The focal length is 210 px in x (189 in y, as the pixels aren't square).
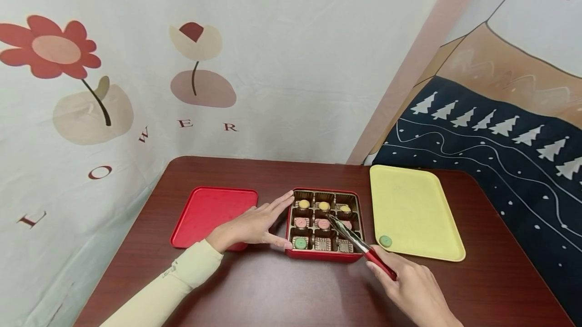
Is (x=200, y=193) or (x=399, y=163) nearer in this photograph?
(x=200, y=193)

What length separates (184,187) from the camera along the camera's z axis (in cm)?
61.1

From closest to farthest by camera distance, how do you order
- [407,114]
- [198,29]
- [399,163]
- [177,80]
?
[198,29] < [177,80] < [407,114] < [399,163]

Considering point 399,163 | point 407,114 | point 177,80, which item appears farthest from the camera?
point 399,163

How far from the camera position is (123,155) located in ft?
1.52

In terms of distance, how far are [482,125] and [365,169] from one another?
1.112 ft

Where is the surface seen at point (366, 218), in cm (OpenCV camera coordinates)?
(18.6, 16.8, 58.9)

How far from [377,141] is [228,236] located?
18.99 inches

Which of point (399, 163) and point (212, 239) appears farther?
point (399, 163)

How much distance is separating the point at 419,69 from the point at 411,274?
0.44 meters

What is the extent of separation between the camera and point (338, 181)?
0.67 metres

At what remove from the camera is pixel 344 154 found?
68.5 centimetres

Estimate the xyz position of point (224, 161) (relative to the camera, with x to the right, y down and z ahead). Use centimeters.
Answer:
(-24.5, -0.4, 69.9)

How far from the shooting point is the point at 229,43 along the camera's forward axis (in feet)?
1.38

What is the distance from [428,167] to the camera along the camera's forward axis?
754 mm

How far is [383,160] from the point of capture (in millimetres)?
718

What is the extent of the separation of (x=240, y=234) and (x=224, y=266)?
0.14 meters

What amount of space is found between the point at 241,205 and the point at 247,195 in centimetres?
3.5

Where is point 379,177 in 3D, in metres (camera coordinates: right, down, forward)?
(0.257, 0.050, 0.683)

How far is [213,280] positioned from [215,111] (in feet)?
1.45

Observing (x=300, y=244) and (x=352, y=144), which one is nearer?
(x=300, y=244)

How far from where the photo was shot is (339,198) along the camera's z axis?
61.1 centimetres

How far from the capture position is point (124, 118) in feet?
1.47
